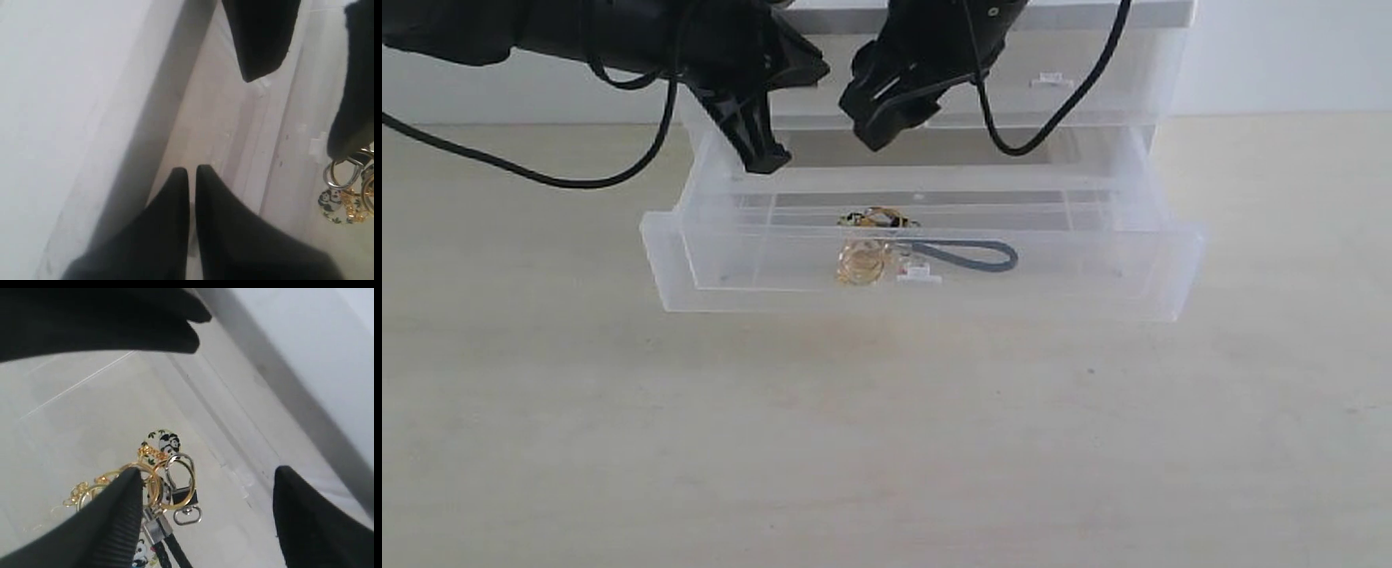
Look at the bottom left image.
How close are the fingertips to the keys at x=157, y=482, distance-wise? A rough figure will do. 91mm.
